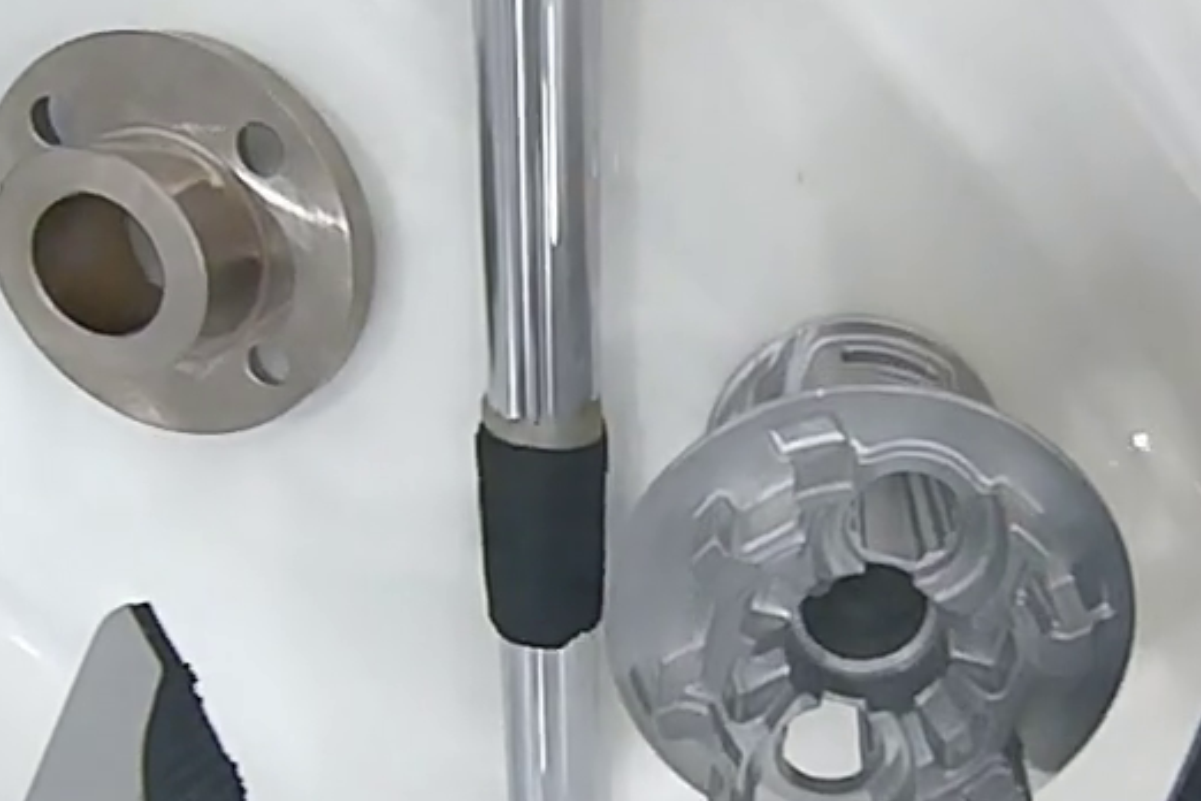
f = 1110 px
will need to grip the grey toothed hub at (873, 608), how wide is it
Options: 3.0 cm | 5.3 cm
5.3 cm
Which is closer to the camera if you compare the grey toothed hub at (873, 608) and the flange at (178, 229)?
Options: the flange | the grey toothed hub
the grey toothed hub
